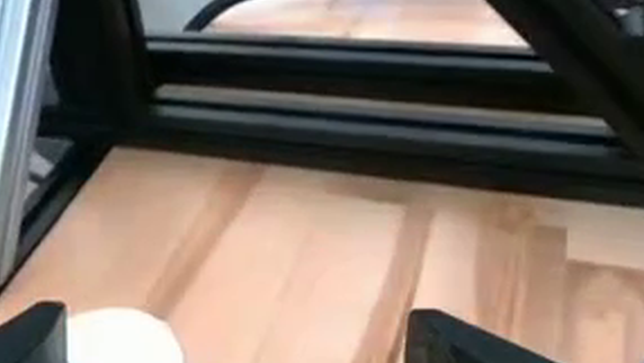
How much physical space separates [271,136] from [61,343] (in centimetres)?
21.3

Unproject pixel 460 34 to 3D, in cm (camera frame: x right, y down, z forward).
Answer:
(6.3, -6.9, 37.2)

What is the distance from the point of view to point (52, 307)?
3.89 inches

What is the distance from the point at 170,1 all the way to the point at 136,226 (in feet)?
7.456

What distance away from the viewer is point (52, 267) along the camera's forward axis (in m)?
0.267

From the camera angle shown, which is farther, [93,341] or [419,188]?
[419,188]

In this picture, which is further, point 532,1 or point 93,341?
point 532,1

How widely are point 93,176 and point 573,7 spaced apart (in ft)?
0.634

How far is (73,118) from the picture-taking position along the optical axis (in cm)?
31.8

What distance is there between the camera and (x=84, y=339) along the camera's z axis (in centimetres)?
10.8

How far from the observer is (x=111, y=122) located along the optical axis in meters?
0.318

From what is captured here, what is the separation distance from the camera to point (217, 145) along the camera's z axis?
0.314m

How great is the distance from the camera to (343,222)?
11.12 inches

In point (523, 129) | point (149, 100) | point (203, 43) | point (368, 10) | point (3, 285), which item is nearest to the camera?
point (3, 285)

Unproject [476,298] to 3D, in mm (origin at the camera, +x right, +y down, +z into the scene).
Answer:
(48, 38, 250)

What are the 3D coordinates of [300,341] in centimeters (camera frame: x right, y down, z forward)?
(-0.7, 5.1, 23.7)

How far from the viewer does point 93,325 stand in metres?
0.110

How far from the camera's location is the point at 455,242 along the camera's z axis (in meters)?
0.271

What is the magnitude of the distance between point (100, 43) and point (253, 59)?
0.079 m

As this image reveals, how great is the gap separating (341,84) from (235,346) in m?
0.146

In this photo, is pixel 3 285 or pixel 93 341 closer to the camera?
pixel 93 341

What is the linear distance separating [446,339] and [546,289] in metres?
0.165

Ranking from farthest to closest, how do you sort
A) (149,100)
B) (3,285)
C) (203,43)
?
1. (203,43)
2. (149,100)
3. (3,285)
